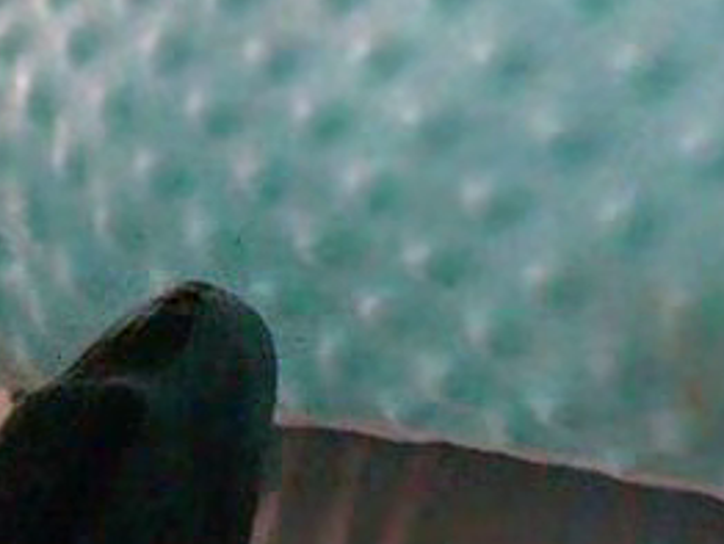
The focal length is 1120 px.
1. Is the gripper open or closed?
I can't tell, because not enough of the gripper is in view.
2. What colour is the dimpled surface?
It is a pale teal, or blue-green.
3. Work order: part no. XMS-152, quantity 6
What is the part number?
XMS-152
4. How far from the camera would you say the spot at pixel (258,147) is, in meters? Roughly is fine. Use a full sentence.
The camera is separated from the spot at pixel (258,147) by 0.17 meters.
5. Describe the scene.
A blurry close-up shows a dimpled surface filling most of the view. A dark, rounded shape, likely a fingertip of the gripper, sticks up at the lower left. A brownish area lies below the surface's edge at the lower right.
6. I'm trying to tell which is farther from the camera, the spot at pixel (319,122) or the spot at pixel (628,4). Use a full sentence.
Measured from the camera, the farther of the spot at pixel (319,122) and the spot at pixel (628,4) is the spot at pixel (319,122).
